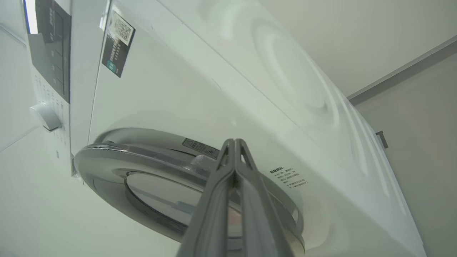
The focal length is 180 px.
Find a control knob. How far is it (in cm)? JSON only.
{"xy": [44, 116], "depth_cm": 29.3}
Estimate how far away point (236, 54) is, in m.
0.213
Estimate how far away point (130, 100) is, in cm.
22.0
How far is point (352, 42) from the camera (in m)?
0.580
